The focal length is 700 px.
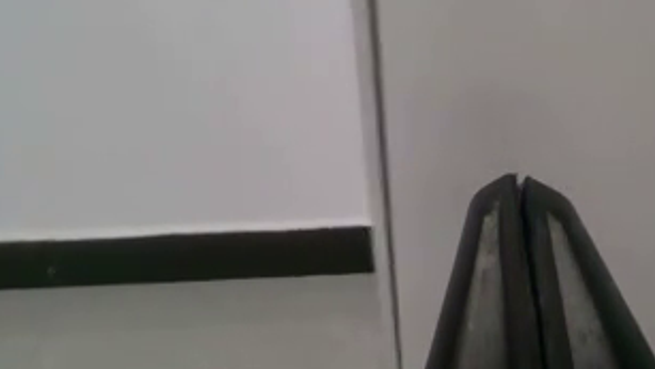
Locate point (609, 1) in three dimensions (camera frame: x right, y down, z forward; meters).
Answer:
(0.139, -0.092, 0.338)

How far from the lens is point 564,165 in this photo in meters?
0.401

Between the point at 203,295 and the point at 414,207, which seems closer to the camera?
the point at 414,207

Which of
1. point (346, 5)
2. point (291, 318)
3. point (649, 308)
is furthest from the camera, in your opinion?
point (291, 318)

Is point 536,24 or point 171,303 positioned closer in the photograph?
point 536,24

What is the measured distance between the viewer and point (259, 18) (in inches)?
26.00

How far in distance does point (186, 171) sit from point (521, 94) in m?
0.471

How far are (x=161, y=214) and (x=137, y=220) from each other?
28 mm

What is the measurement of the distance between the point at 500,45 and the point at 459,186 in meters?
0.092

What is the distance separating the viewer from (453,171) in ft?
1.331

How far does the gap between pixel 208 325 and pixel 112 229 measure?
0.147 meters

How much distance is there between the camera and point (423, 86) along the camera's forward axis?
0.371 meters

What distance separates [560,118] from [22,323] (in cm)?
68.3

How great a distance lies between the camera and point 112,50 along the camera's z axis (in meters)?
0.694

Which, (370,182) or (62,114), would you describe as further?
(62,114)

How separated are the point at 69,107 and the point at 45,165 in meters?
0.080

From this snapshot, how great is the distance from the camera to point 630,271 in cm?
45.8

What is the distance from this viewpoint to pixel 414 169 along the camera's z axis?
404 mm

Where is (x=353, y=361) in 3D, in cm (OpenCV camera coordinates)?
(2.7, 18.9, 74.9)

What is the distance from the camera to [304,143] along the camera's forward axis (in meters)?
0.742

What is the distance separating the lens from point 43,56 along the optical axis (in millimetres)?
703

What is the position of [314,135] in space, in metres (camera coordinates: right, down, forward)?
(-0.011, -0.049, 0.734)

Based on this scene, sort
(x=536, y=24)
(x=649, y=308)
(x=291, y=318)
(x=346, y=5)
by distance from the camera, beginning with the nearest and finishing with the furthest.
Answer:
(x=536, y=24) < (x=649, y=308) < (x=346, y=5) < (x=291, y=318)
